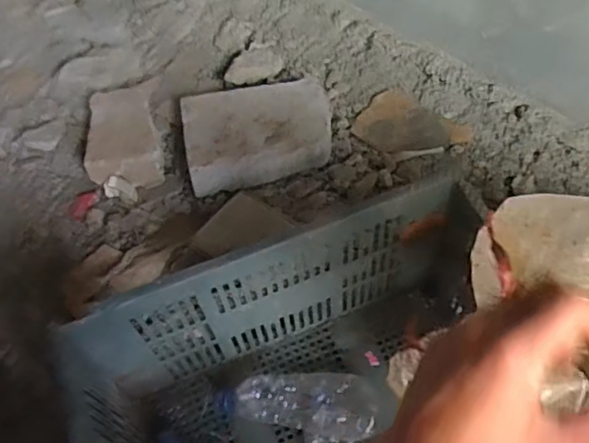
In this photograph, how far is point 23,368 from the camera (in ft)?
2.671

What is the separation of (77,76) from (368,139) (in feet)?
1.880

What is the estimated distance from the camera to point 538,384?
10.92 inches

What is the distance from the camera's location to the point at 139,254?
3.082 feet

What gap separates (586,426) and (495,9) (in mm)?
832

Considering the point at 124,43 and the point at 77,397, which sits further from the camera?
the point at 124,43

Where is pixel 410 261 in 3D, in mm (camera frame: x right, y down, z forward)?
(156, 54, 791)

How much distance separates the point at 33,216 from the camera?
1009mm

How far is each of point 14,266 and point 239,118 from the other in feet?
1.449

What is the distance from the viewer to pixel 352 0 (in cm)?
117.2

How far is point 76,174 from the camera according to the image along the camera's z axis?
3.536 feet

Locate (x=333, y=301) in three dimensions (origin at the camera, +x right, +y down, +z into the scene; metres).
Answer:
(0.054, 0.112, 0.823)

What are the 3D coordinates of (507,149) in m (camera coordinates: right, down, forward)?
(0.384, -0.129, 1.060)

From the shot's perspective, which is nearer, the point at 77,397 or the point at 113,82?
the point at 77,397

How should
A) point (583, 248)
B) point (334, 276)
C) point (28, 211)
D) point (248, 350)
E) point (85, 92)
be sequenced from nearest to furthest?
point (583, 248), point (334, 276), point (248, 350), point (28, 211), point (85, 92)

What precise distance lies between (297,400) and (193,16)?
87.6cm

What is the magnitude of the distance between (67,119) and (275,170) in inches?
17.23

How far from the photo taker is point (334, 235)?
2.239ft

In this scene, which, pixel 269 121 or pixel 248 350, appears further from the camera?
pixel 269 121

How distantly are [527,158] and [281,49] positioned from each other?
533 millimetres

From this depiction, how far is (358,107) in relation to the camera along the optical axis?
114.5 cm

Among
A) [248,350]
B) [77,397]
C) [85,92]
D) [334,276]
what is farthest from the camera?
[85,92]

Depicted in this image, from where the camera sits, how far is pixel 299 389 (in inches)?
30.39
